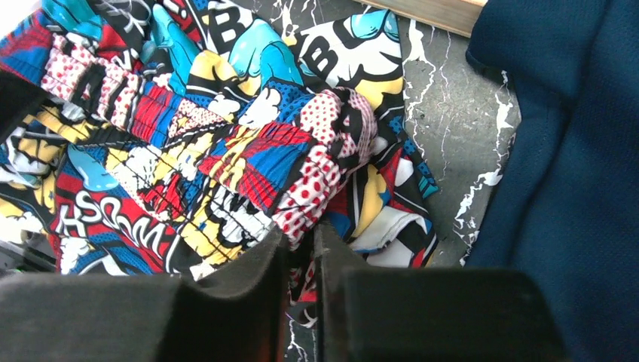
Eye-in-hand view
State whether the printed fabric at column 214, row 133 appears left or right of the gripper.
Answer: Left
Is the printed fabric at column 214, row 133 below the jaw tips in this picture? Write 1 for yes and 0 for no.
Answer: 0
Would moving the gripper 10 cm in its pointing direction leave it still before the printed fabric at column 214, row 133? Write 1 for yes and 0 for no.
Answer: 0
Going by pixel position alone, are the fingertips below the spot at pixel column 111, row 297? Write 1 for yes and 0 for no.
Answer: 0
